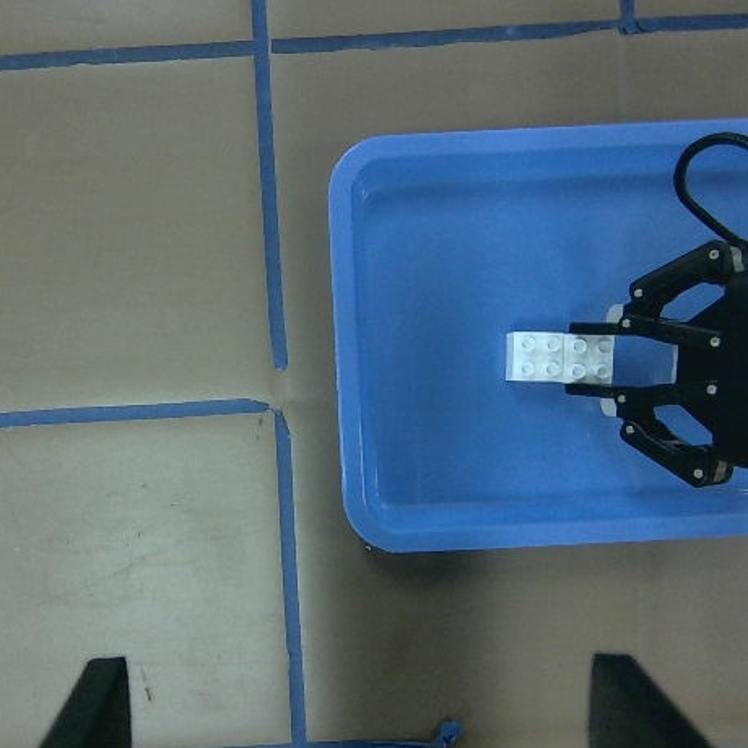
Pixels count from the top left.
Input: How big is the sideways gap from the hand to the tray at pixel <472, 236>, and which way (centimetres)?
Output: Looks like 10.1 cm to the right.
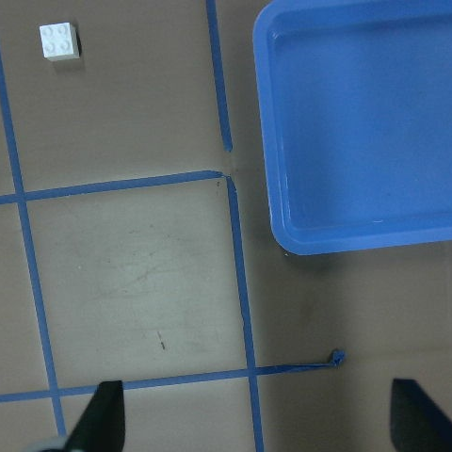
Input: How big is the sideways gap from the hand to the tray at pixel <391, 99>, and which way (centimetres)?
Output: Looks like 17.1 cm to the right.
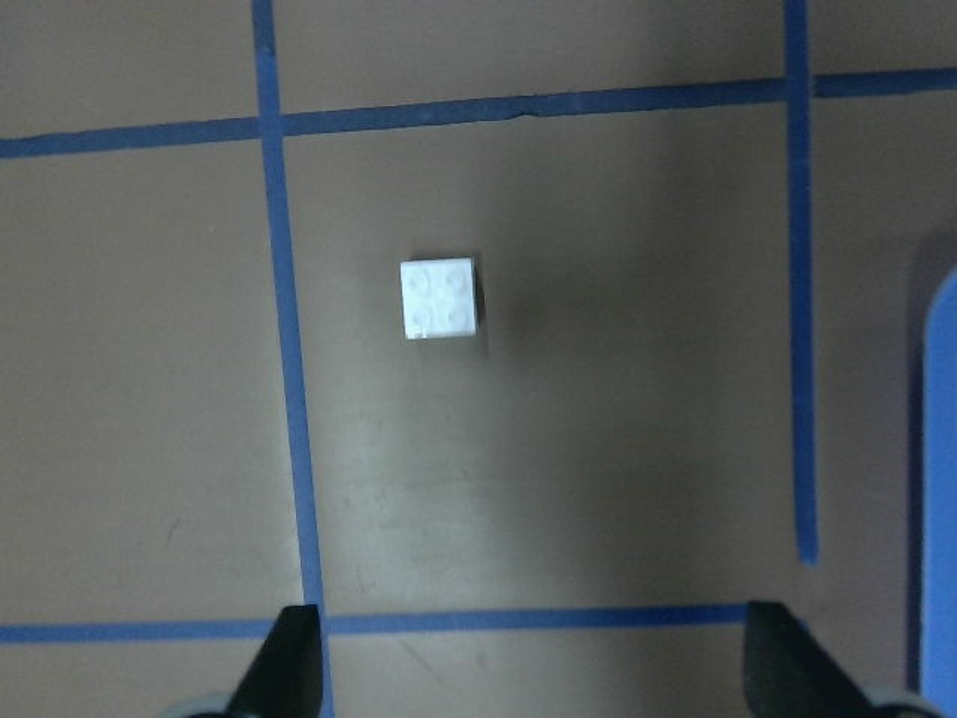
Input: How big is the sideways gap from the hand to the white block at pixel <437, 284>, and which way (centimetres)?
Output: Looks like 3.3 cm to the left.
